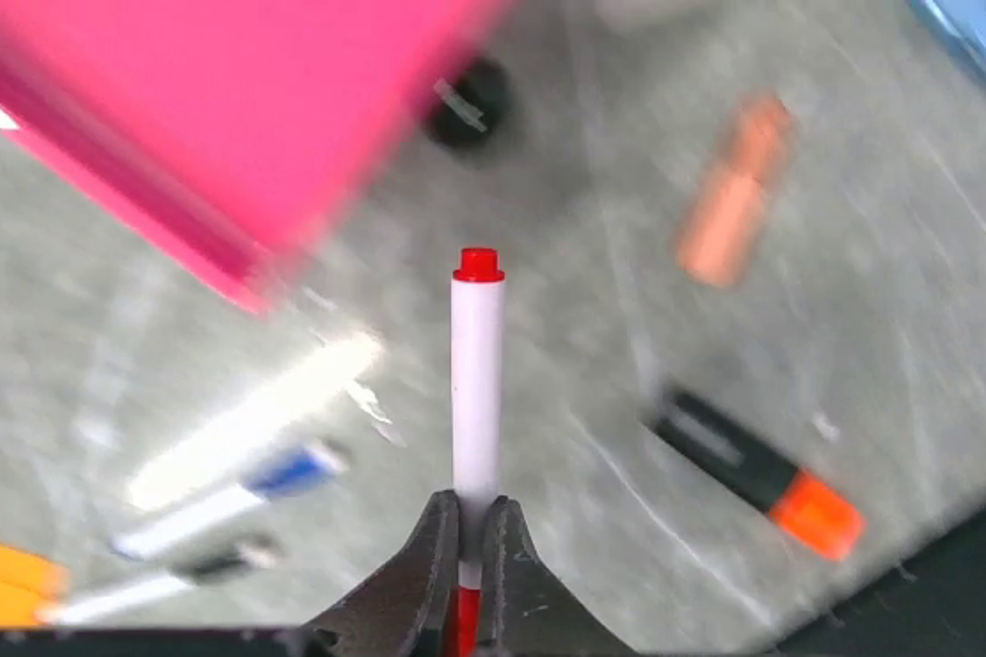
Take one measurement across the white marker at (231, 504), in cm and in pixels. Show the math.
Actual size ≈ 11.5 cm
Edges: (125, 556), (341, 451)
Apparent size = sqrt((341 - 125)^2 + (556 - 451)^2) = 240 px
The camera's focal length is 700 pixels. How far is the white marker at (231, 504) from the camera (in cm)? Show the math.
Depth = focal length * actual size / apparent size = 700 * 11.5 / 240 = 33.5 cm
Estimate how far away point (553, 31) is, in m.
0.313
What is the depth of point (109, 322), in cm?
31.9
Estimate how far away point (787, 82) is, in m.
0.317
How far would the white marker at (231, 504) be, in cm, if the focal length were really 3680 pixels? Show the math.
Depth = focal length * actual size / apparent size = 3680 * 11.5 / 240 = 176.3 cm
